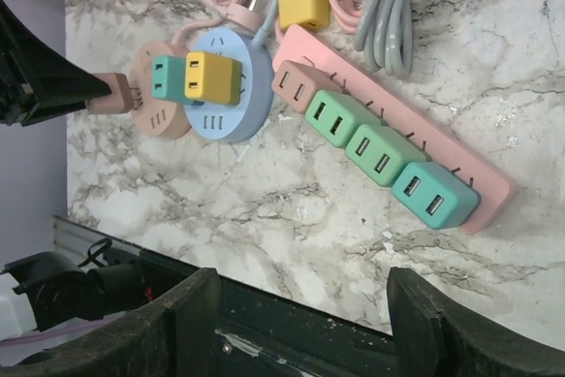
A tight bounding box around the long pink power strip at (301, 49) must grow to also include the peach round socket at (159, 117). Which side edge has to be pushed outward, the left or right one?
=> Left
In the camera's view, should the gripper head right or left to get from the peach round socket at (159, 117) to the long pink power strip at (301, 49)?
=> Right
